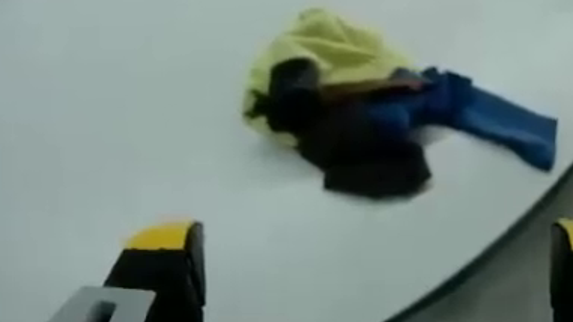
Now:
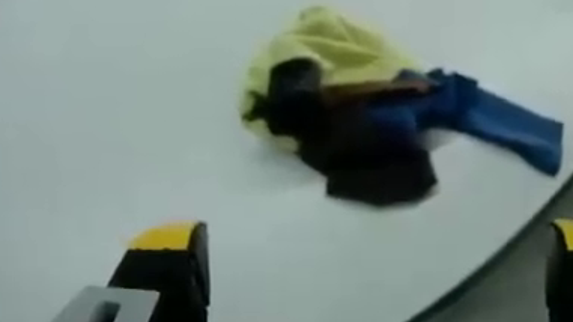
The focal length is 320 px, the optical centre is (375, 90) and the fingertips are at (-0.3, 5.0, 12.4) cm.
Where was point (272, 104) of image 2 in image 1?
[273, 102]
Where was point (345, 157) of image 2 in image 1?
[342, 153]
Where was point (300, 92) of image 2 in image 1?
[299, 90]
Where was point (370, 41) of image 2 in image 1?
[367, 41]
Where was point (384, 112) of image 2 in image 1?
[379, 109]
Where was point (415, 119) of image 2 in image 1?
[409, 116]
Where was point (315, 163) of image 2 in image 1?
[313, 158]
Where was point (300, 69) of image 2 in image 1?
[298, 69]
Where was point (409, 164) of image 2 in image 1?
[404, 160]
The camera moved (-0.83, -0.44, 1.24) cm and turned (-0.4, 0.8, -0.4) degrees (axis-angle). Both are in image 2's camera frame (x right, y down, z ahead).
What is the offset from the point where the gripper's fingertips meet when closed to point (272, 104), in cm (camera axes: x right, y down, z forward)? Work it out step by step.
In image 1: (273, 102)
Lens distortion: small
With the camera's turn undone = (273, 102) rotated by (0.4, -0.8, 0.4) degrees = (268, 99)
Parallax in y = 99 - 104 = -5 px, too small to triangulate
Depth ≈ 26.1 cm
Right of the camera ≈ -8.7 cm
Down from the camera ≈ 1.2 cm
Offset = (right, down, depth) - fingertips = (-8.7, 1.2, 26.1) - (-0.3, 5.0, 12.4) = (-8.4, -3.8, 13.7) cm
Between the fingers? no
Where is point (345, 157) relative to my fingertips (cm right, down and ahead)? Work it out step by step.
In image 1: (342, 153)
Lens distortion: small
With the camera's turn undone = (342, 153) rotated by (0.4, -0.8, 0.4) degrees = (337, 151)
Parallax in x = 337 - 345 = -8 px, too small to triangulate
Depth ≈ 28.1 cm
Right of the camera = (x - centre x) * depth / focal length = (345 - 375) * 28.1 / 320 = -2.6 cm
Down from the camera = (y - centre y) * depth / focal length = (157 - 90) * 28.1 / 320 = 5.9 cm
Offset = (right, down, depth) - fingertips = (-2.6, 5.9, 28.1) - (-0.3, 5.0, 12.4) = (-2.3, 0.9, 15.7) cm
Between the fingers? no
